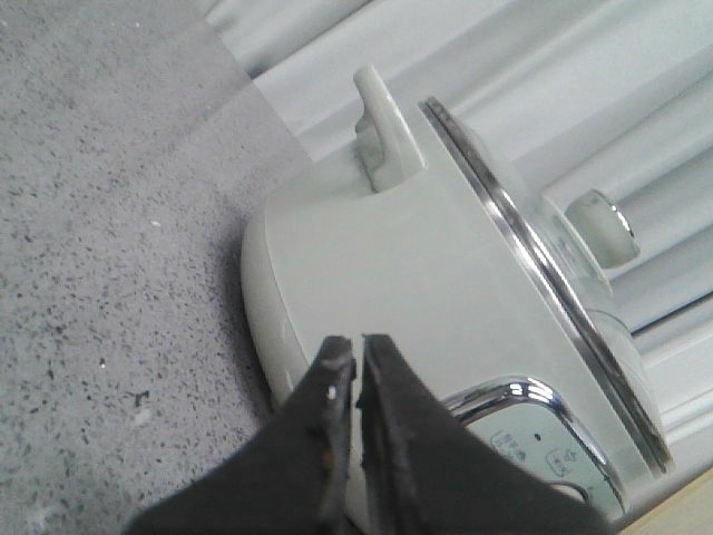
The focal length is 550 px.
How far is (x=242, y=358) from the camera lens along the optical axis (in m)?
0.276

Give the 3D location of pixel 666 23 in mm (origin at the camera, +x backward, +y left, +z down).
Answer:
(-619, -346, -247)

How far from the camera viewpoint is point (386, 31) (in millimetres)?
596

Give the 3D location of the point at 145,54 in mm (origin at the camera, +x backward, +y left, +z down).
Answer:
(-388, 149, -134)

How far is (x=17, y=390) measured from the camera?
6.23 inches

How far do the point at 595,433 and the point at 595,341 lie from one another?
4.0 cm

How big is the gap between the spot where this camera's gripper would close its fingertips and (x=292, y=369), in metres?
0.133

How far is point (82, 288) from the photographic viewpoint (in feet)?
0.670

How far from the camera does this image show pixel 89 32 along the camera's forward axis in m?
0.325

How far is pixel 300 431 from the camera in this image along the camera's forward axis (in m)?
0.075

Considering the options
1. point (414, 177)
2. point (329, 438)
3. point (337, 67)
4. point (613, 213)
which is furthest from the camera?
point (337, 67)

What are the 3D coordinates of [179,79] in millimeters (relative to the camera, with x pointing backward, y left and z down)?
(-423, 136, -126)

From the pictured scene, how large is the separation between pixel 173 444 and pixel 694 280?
0.833m

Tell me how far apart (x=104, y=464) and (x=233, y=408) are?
0.079m

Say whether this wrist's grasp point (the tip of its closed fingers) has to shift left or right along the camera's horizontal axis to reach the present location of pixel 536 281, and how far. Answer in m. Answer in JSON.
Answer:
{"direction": "right", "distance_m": 0.072}

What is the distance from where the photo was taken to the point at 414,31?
1.952ft

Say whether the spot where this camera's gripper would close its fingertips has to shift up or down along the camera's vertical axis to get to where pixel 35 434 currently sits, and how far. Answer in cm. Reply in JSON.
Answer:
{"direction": "down", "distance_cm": 2.0}

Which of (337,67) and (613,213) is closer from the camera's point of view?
(613,213)

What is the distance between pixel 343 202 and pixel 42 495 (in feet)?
0.538

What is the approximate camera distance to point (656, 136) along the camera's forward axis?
703 mm

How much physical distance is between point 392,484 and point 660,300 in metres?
0.885

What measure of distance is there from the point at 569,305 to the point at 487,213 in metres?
0.050

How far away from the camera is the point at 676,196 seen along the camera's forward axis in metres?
0.769

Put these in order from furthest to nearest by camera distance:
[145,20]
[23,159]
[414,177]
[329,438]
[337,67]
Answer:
[337,67]
[145,20]
[414,177]
[23,159]
[329,438]

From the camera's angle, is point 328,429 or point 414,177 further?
point 414,177

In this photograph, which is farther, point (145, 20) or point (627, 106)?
point (627, 106)

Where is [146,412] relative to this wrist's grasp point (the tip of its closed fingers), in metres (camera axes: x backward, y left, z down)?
(-0.082, 0.075, 0.027)
